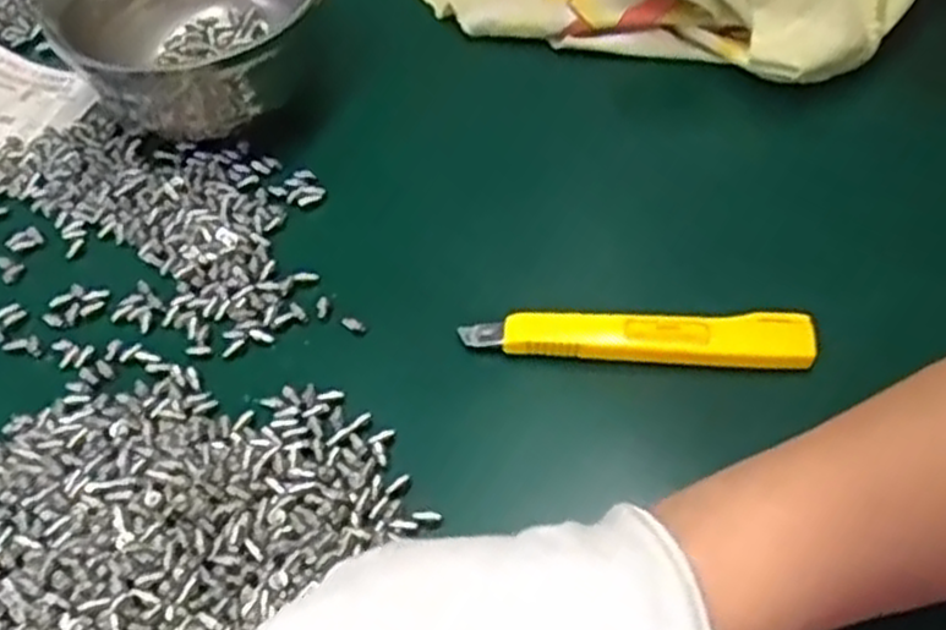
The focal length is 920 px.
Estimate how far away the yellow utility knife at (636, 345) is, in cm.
34.8
